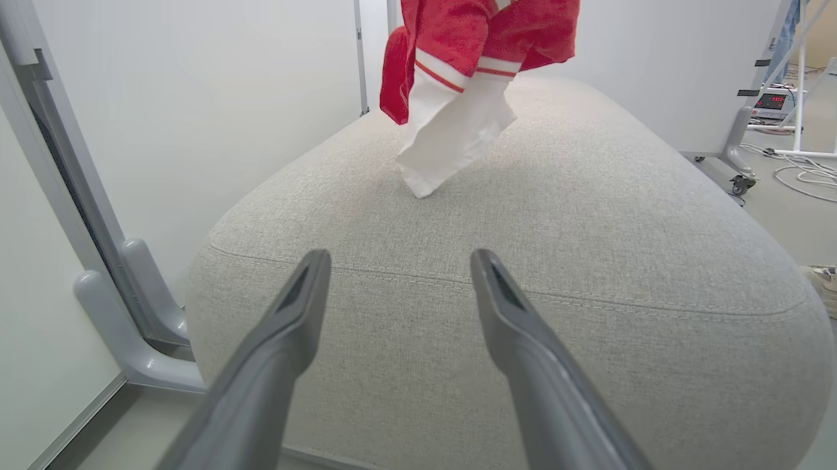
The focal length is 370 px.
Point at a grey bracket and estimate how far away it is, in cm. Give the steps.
Position in the image: (153, 370)
Edges: (74, 286), (179, 389)
Size in pixels = √((179 − 74)² + (389 − 286)²) = 147 px
Actual size ≈ 19.9 cm
Depth = focal length × actual size ÷ size in pixels = 370 × 19.9 ÷ 147 = 50.1 cm
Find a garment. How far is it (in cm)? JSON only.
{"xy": [455, 20], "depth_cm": 23.0}
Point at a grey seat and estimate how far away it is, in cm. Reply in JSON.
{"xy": [669, 291], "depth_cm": 24.2}
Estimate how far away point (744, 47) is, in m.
1.071
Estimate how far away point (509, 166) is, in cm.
37.4
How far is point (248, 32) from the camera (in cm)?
74.6
